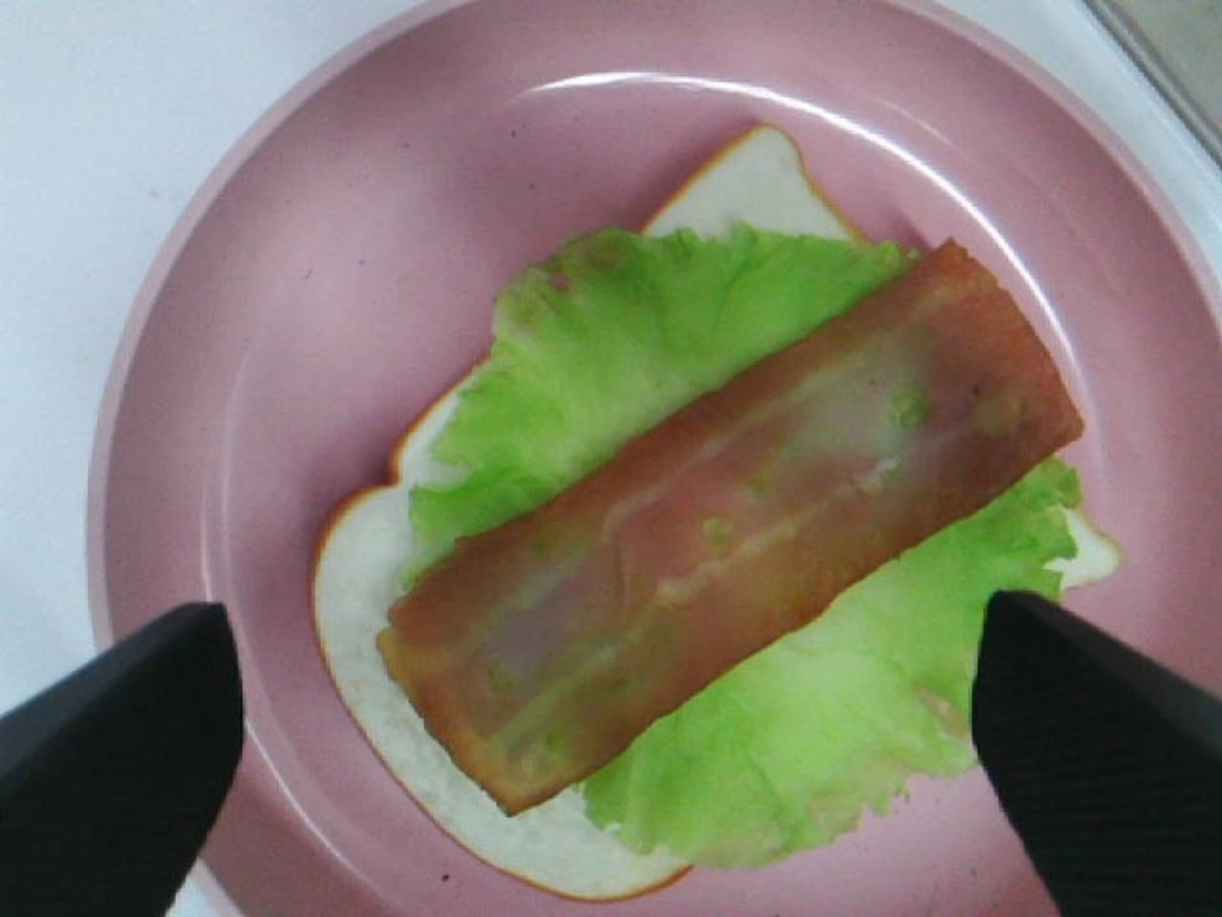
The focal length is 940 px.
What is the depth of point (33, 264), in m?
0.197
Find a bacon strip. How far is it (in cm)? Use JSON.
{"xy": [579, 619], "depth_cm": 15.3}
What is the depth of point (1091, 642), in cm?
10.2
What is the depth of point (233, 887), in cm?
16.7
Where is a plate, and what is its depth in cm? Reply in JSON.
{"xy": [316, 300], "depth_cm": 18.9}
